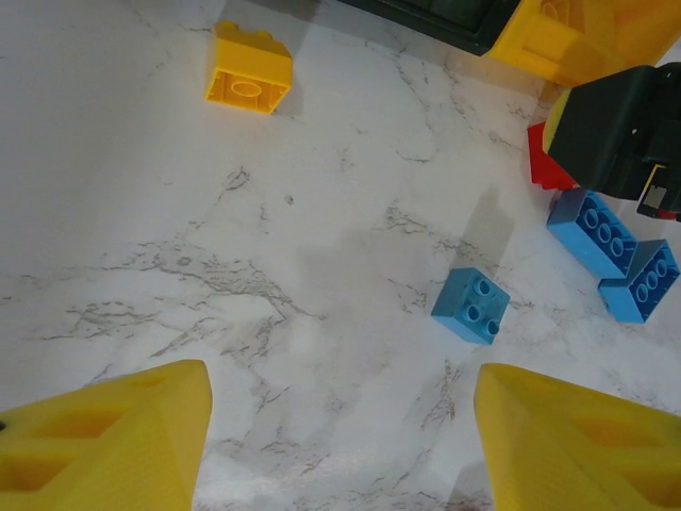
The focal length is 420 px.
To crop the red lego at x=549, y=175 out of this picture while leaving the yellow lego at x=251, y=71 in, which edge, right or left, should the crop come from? right
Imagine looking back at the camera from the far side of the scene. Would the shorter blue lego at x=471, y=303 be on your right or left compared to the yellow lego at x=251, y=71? left
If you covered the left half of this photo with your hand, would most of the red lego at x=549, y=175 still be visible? yes
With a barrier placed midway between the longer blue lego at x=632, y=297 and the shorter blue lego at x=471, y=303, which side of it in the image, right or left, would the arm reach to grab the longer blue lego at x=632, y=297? right
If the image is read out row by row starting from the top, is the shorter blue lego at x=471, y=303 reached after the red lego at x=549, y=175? yes
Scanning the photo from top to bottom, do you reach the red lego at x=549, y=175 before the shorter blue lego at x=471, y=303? yes
